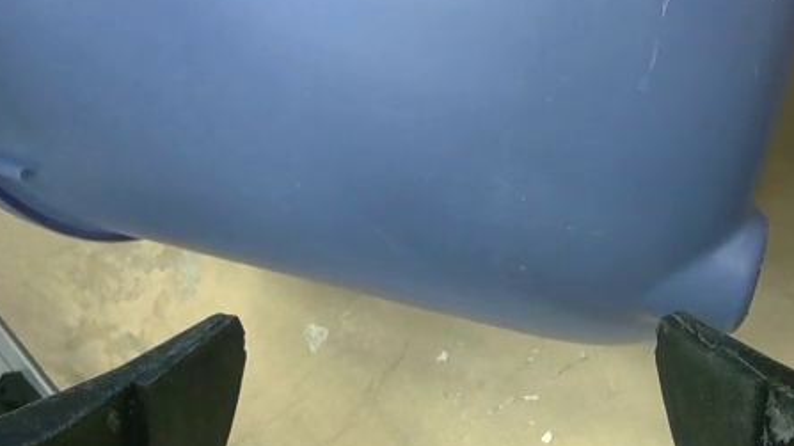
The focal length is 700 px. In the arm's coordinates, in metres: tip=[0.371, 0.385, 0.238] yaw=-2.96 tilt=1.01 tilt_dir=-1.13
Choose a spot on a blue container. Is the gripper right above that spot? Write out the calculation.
Blue container: pixel (372, 48)
Spot straight below the gripper: (624, 310)
Offset right in the image ≈ -0.019 m
Offset up in the image ≈ 0.063 m
Image right, in the arm's axes = (cos(yaw), sin(yaw)) = (cos(-2.96), sin(-2.96)) = (-0.984, -0.181)
Image up, in the arm's axes = (-sin(yaw), cos(yaw)) = (0.181, -0.984)
Move = offset right × image right + offset up × image up = -0.019 × (-0.984, -0.181) + 0.063 × (0.181, -0.984) = (0.030, -0.059) m
Goal = tip + move = (0.371, 0.385) + (0.030, -0.059) = (0.401, 0.326) m
Length of the move = √(0.030² + (-0.059)²) = 0.066 m
Lined up (within 0.02 m)? 0.066 ≥ 0.02, so no
